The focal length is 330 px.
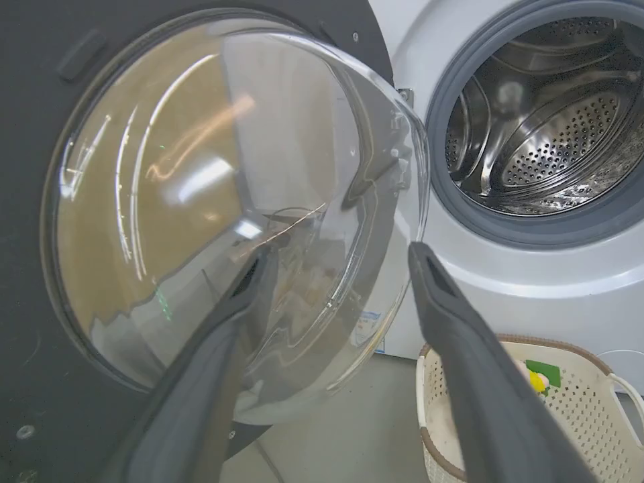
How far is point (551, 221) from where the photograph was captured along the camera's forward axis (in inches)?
18.82

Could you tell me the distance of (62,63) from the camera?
6.15 inches

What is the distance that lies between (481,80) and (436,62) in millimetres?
385

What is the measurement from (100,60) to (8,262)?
109 mm

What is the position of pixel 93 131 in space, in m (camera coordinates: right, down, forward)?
(-0.118, -0.057, 0.174)

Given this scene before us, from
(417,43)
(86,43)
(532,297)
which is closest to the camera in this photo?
(86,43)

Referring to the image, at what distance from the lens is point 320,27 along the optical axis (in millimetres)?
260

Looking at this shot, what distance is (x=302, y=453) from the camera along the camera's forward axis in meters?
0.583

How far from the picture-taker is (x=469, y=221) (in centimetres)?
49.1

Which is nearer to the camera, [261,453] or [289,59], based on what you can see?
[289,59]

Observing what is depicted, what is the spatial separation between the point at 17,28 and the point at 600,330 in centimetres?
72.2

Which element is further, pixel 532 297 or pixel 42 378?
pixel 532 297

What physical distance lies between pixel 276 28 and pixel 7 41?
0.145 m

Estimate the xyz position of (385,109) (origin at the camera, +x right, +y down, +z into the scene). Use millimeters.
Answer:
(43, -91, 220)

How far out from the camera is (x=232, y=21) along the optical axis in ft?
0.652

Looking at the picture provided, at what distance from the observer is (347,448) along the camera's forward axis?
0.578 metres

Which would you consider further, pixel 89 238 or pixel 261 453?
pixel 261 453

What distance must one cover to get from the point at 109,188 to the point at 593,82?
0.834 m

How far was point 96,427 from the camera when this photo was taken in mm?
216

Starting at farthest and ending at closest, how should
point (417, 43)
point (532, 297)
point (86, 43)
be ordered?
point (532, 297), point (417, 43), point (86, 43)

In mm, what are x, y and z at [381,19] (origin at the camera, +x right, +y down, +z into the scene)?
(70, -267, 378)

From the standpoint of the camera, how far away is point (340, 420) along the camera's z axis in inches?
24.49

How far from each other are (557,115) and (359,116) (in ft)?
2.294
